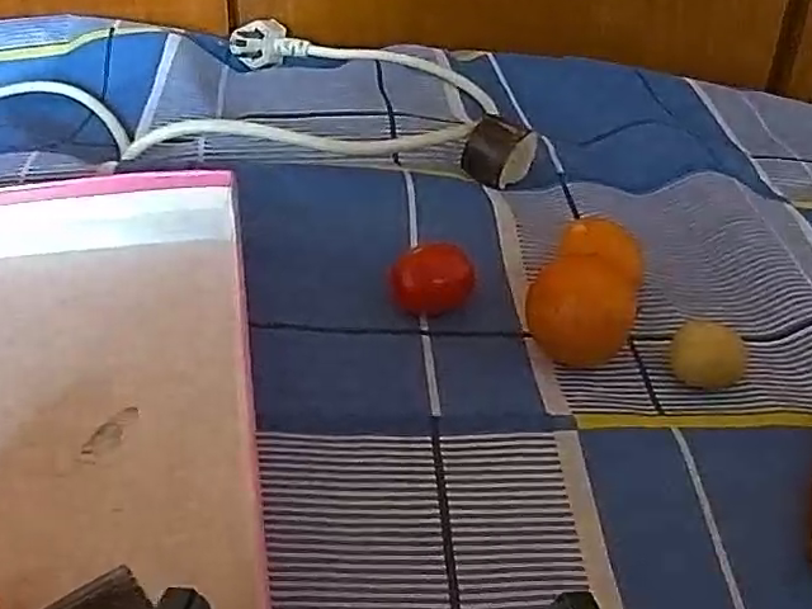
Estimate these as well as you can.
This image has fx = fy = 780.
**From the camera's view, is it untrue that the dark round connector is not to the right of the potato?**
no

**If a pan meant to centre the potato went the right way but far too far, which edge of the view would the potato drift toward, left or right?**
left

